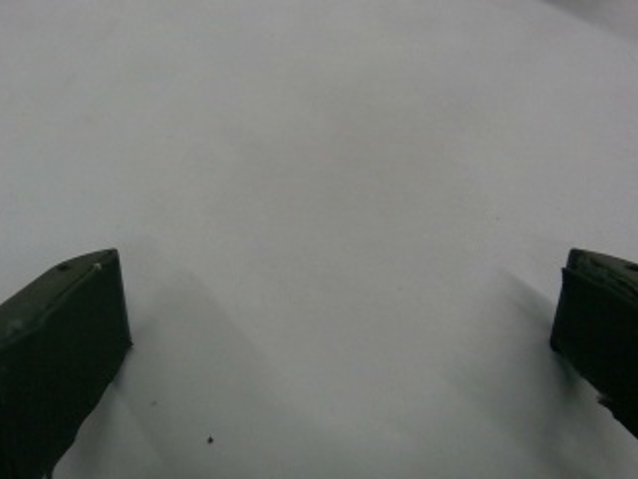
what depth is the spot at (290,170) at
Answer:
~115 mm
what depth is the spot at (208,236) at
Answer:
~106 mm
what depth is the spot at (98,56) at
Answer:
~131 mm
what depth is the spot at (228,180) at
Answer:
~113 mm
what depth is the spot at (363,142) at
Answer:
~120 mm
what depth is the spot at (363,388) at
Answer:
~92 mm
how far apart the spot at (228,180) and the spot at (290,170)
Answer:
~16 mm
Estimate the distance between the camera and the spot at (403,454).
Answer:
~87 mm
